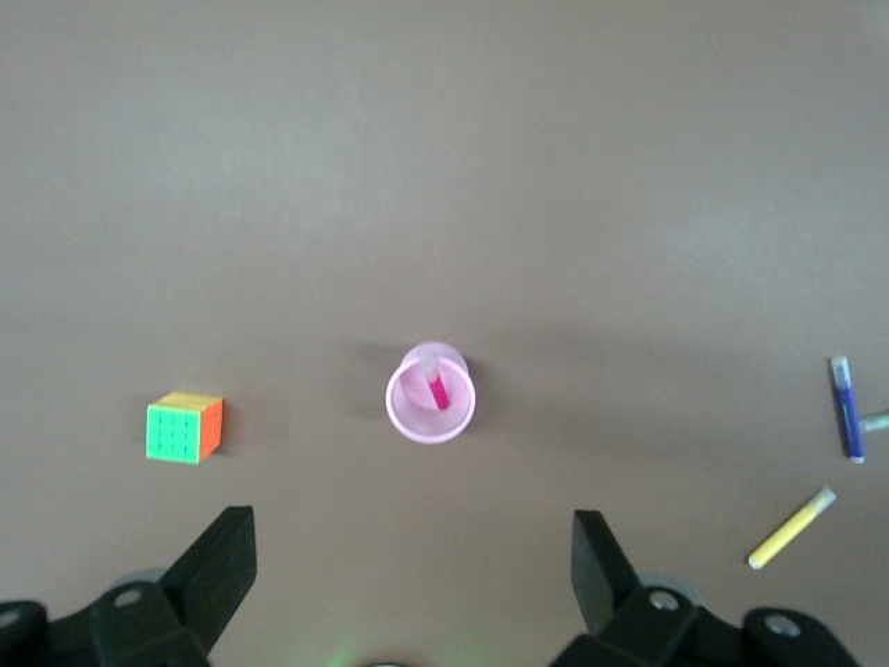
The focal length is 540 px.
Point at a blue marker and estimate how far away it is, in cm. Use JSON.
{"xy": [853, 434], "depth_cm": 63.2}
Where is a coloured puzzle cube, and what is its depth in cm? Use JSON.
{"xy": [184, 434], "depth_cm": 59.4}
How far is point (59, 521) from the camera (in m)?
0.675
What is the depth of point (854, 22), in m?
0.568
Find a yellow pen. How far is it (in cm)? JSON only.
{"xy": [825, 496], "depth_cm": 65.2}
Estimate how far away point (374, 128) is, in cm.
59.3
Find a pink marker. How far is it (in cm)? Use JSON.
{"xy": [424, 357], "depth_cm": 54.4}
